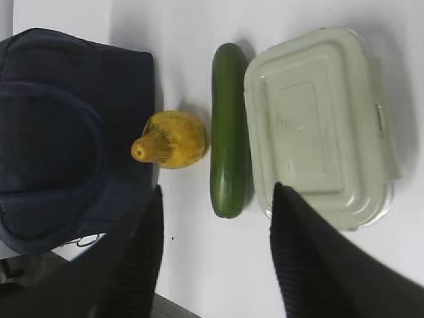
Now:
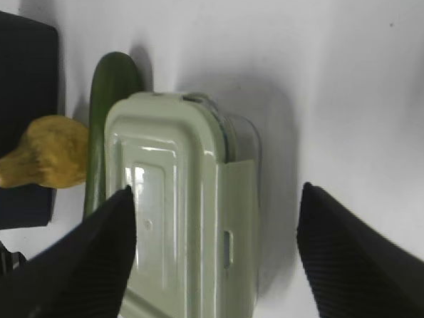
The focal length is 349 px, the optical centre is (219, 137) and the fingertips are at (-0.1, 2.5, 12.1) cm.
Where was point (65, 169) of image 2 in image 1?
[187, 145]
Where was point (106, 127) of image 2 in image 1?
[246, 78]
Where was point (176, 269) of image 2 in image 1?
[336, 144]
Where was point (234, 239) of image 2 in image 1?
[382, 110]
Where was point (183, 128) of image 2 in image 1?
[331, 43]
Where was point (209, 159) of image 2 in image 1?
[356, 55]
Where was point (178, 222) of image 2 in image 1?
[334, 111]
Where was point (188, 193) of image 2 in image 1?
[342, 85]
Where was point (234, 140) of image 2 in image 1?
[365, 46]
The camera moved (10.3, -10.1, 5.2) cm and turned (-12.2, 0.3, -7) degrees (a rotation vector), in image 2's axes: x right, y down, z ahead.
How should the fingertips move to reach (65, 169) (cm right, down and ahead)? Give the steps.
In image 1: (187, 145)
Lens distortion: small
Corrected for the turn = (187, 145) rotated by (12.2, -0.3, 7) degrees = (188, 66)
Parallax in x = 188 - 65 = 123 px
Pixels from centre = 188 - 219 = -31 px
Depth = (focal length × move right - pixels from centre × move ahead) / parallax = (349 × 10.3 - (-31) × 5.2) / 123 = (3594.7 - (-161.2)) / 123 = 3755.9 / 123 = 30.5 cm
Right of the camera = (x - centre x) × depth / focal length = (65 - 219) × 30.5 / 349 = -13.5 cm
Down from the camera = (y - centre y) × depth / focal length = (169 - 137) × 30.5 / 349 = 2.8 cm
Offset = (right, down, depth) - fingertips = (-13.5, 2.8, 30.5) - (-0.1, 2.5, 12.1) = (-13.4, 0.3, 18.4) cm
Is that point where the fingertips would close? no
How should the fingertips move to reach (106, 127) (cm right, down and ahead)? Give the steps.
In image 1: (246, 78)
Lens distortion: small
Corrected for the turn = (246, 78) rotated by (12.2, -0.3, 7) degrees = (258, 2)
Parallax in x = 258 - 106 = 152 px
Pixels from centre = 258 - 219 = 39 px
Depth = (focal length × move right - pixels from centre × move ahead) / parallax = (349 × 10.3 - 39 × 5.2) / 152 = (3594.7 - 202.8) / 152 = 3391.9 / 152 = 22.3 cm
Right of the camera = (x - centre x) × depth / focal length = (106 - 219) × 22.3 / 349 = -7.2 cm
Down from the camera = (y - centre y) × depth / focal length = (127 - 137) × 22.3 / 349 = -0.6 cm
Offset = (right, down, depth) - fingertips = (-7.2, -0.6, 22.3) - (-0.1, 2.5, 12.1) = (-7.1, -3.1, 10.2) cm
Is that point where the fingertips would close? no
